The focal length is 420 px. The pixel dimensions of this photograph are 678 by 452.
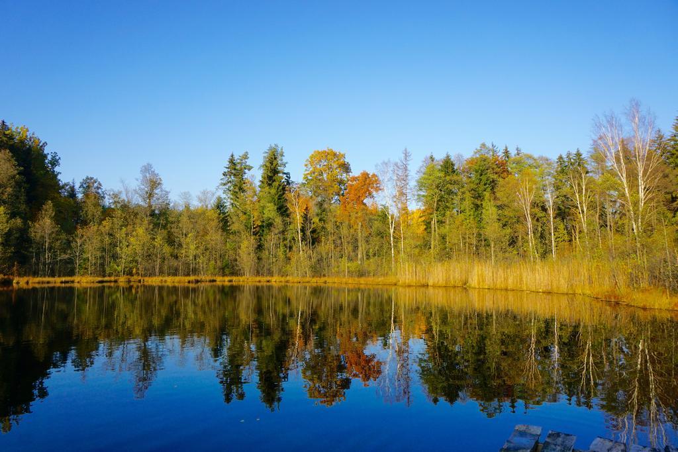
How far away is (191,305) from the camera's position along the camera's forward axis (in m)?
24.1

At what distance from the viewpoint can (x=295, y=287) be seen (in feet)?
126

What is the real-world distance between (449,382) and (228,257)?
45324 millimetres

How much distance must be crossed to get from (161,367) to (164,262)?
43.0 metres

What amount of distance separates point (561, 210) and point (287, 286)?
108ft

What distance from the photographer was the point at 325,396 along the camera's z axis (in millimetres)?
8422

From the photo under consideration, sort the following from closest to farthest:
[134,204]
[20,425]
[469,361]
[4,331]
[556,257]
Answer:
1. [20,425]
2. [469,361]
3. [4,331]
4. [556,257]
5. [134,204]

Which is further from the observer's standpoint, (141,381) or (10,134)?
(10,134)

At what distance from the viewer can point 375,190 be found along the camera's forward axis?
50.5 m

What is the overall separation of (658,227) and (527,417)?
18641mm

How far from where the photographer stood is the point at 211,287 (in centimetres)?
3916

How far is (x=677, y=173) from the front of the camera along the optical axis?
34.2 meters

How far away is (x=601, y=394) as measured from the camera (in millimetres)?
8188

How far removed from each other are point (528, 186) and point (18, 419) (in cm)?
4544

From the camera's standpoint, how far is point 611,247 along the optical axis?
2175 cm

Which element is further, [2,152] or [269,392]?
[2,152]

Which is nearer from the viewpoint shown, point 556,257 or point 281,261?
point 556,257

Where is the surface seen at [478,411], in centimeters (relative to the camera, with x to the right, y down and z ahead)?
(249, 332, 756)

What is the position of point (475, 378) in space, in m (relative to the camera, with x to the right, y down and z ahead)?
(2.96, 3.33, 9.22)

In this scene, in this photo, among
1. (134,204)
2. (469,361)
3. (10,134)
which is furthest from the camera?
(134,204)

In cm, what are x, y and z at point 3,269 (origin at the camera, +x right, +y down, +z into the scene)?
(-3302, 424, 4166)

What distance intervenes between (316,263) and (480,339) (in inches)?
1336

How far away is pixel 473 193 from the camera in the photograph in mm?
50812
